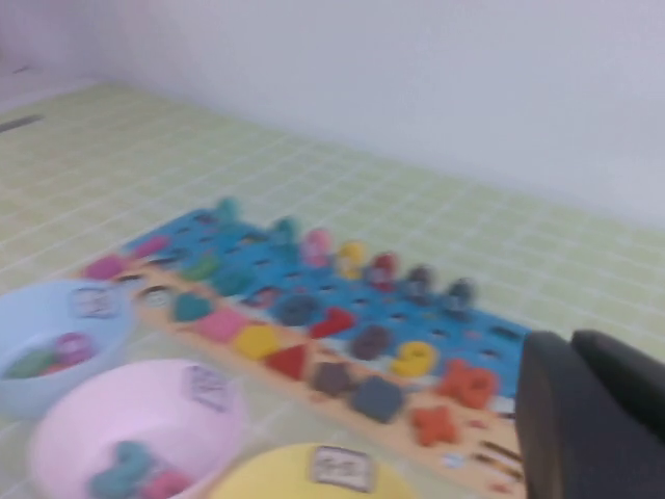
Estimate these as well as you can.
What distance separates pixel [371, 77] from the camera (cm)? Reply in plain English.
Pixel [371, 77] lies at roughly 81.9 cm from the camera.

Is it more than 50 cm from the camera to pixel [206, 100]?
yes

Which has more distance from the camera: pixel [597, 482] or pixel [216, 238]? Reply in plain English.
Between pixel [216, 238] and pixel [597, 482], the object deeper in the scene is pixel [216, 238].

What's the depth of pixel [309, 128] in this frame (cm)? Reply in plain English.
The camera sees pixel [309, 128] at a depth of 91.7 cm.

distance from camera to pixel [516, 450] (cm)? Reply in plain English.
From the lens, pixel [516, 450] is about 42.4 cm away.

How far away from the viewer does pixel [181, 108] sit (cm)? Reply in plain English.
In camera coordinates, pixel [181, 108] has a depth of 102.9 cm.

